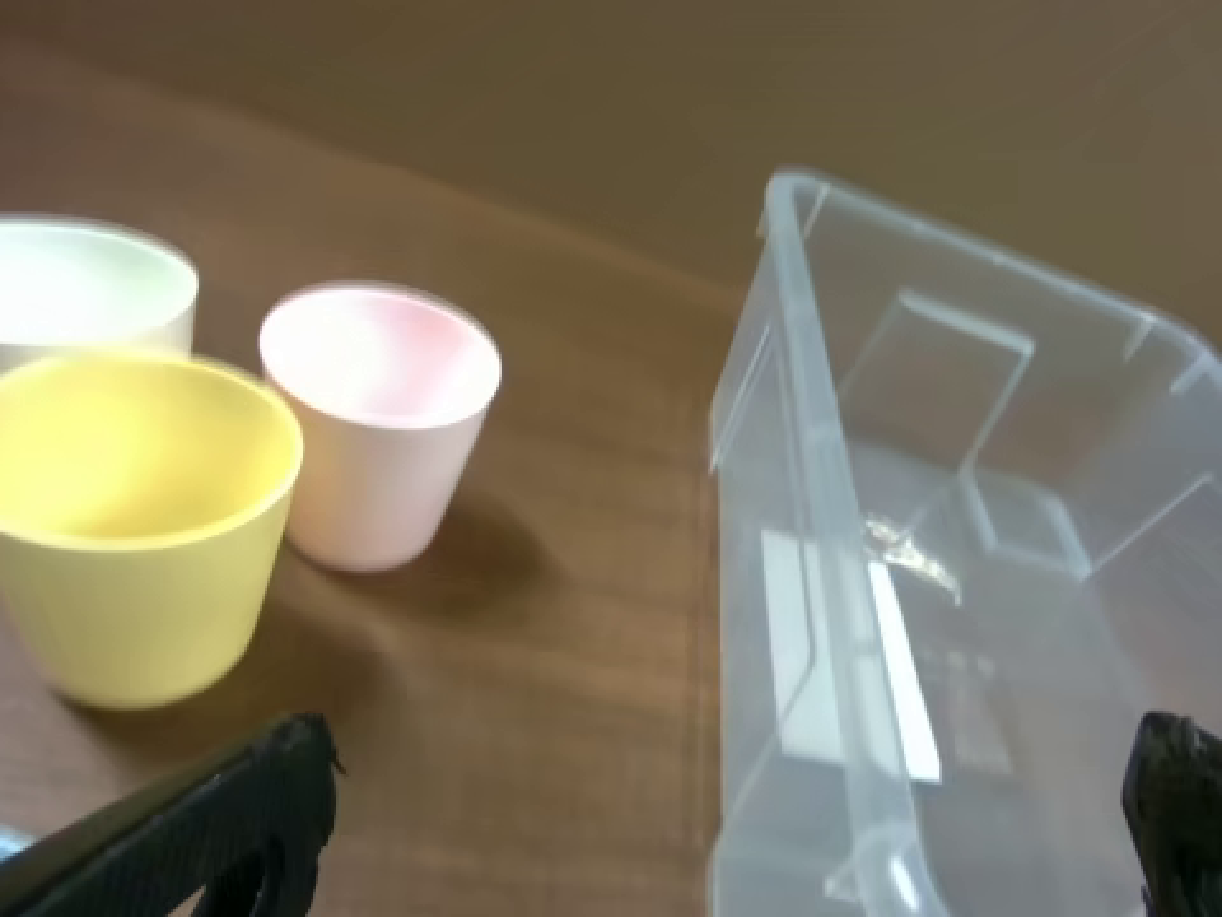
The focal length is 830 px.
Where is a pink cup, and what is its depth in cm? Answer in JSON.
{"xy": [380, 355], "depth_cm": 31.4}
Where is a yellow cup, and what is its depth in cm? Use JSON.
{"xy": [118, 457], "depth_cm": 23.9}
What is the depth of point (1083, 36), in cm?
51.2
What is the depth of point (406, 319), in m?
0.308
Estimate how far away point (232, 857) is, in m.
0.077
